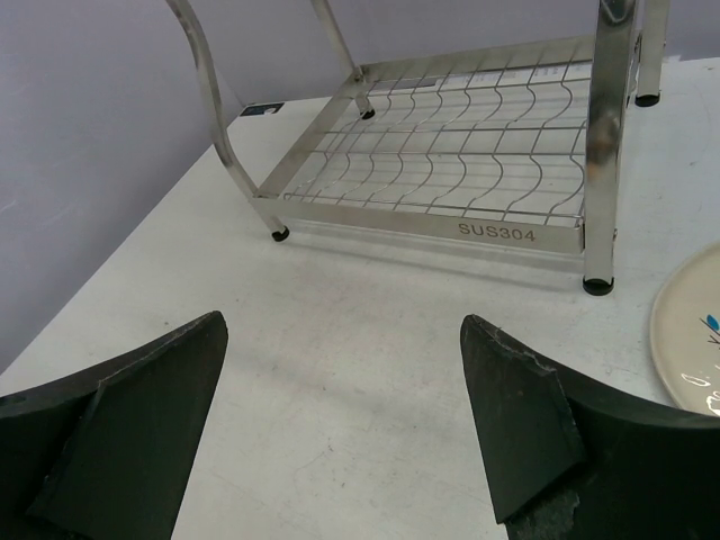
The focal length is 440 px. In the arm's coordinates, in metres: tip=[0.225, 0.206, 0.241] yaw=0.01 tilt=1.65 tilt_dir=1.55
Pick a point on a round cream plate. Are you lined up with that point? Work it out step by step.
Round cream plate: at (686, 309)
Going straight down, the gripper lands at: (475, 509)
Offset right in the image ≈ 0.178 m
Offset up in the image ≈ 0.116 m
Image right, in the arm's axes = (cos(yaw), sin(yaw)) = (cos(0.01), sin(0.01)) = (1.000, 0.010)
Image up, in the arm's axes = (-sin(yaw), cos(yaw)) = (-0.010, 1.000)
Move = offset right × image right + offset up × image up = 0.178 × (1.000, 0.010) + 0.116 × (-0.010, 1.000) = (0.177, 0.118) m
New position = tip + move = (0.225, 0.206) + (0.177, 0.118) = (0.402, 0.324) m
Distance to move = √(0.177² + 0.118²) = 0.213 m
Lined up (within 0.02 m)? 0.213 ≥ 0.02, so no
